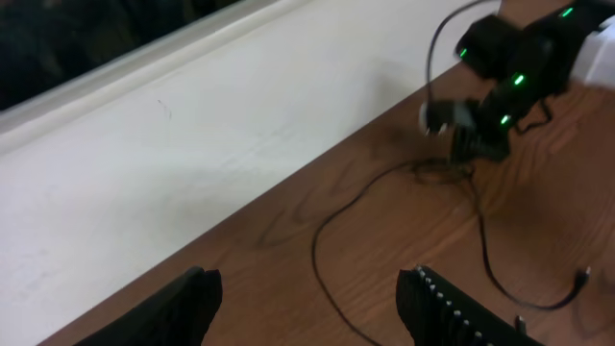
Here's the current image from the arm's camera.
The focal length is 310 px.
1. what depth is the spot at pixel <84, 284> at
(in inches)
Depth: 22.4 in.
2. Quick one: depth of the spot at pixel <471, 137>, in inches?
Estimated at 17.9 in.
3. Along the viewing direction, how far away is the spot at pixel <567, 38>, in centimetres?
Estimated at 31.3 cm.
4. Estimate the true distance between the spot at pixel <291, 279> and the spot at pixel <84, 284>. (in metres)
About 0.383 m apart.
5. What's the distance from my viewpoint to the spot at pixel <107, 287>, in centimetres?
Roughly 60.9 cm from the viewpoint.
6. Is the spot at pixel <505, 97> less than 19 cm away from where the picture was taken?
no
